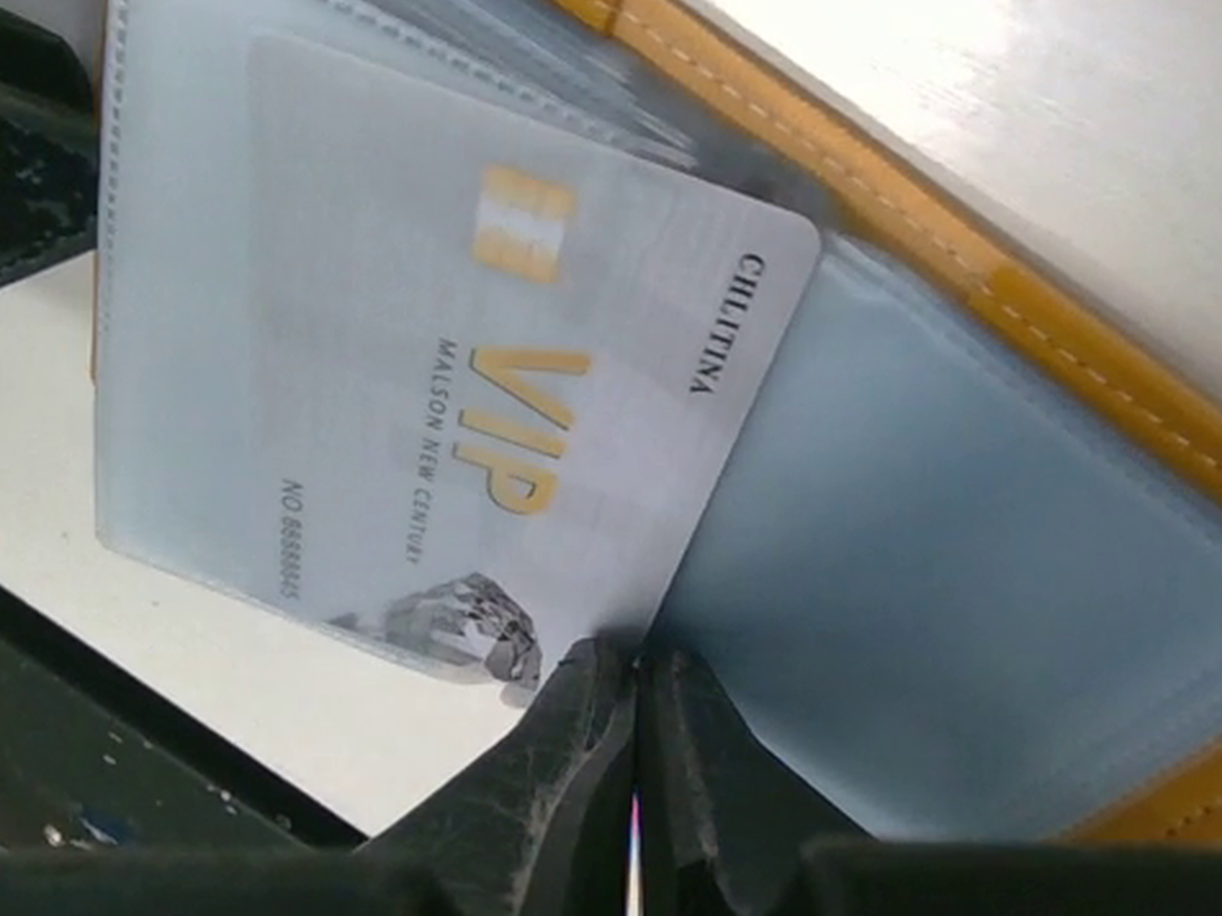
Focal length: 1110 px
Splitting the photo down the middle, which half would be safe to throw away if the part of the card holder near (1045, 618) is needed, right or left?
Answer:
Left.
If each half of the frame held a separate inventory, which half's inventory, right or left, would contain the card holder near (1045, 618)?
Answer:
Right.
